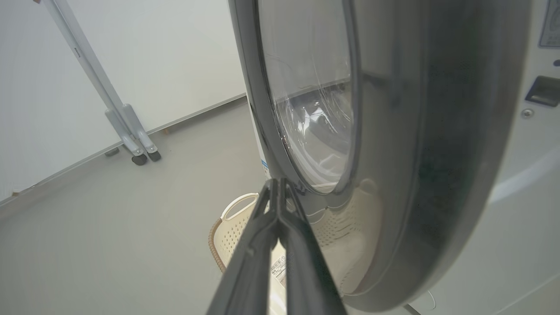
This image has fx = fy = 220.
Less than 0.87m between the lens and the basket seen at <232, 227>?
yes
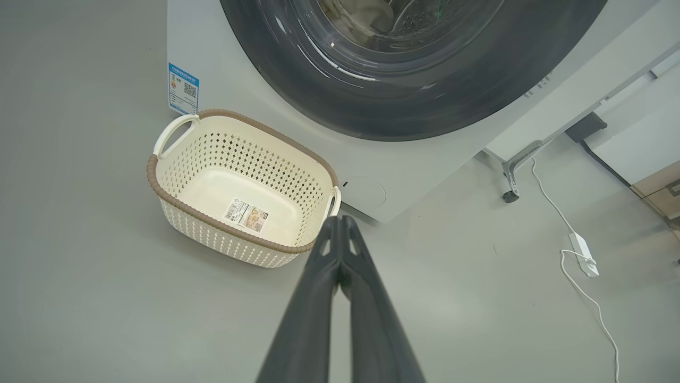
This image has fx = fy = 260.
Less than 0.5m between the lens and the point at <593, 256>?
no
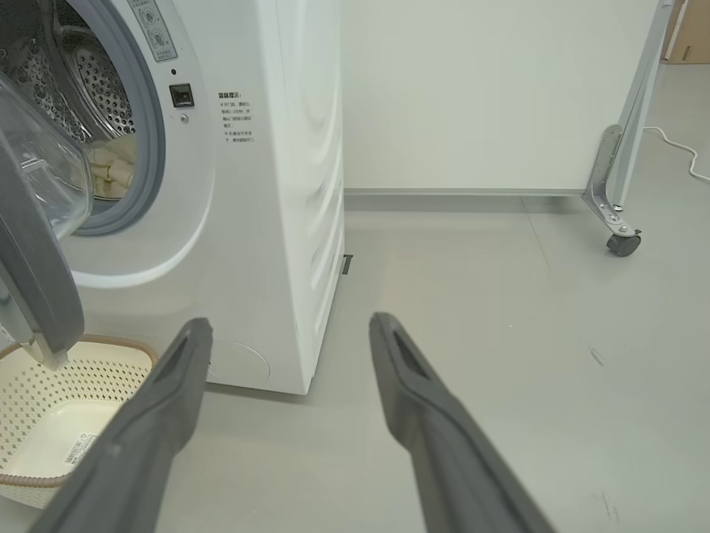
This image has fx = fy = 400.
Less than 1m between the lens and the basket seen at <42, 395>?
yes
